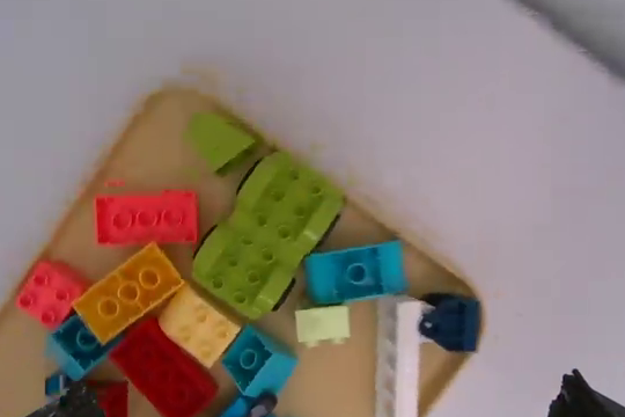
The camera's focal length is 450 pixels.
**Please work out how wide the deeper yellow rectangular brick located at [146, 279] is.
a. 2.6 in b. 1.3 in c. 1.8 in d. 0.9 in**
b. 1.3 in

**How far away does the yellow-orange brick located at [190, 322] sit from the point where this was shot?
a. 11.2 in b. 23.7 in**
a. 11.2 in

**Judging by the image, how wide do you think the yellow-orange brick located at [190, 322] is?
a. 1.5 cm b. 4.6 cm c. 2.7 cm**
b. 4.6 cm

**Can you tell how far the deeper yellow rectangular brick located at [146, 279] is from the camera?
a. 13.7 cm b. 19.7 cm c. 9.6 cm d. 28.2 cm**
d. 28.2 cm

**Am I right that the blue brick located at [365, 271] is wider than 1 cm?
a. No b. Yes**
b. Yes

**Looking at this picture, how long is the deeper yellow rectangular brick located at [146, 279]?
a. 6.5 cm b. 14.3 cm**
a. 6.5 cm

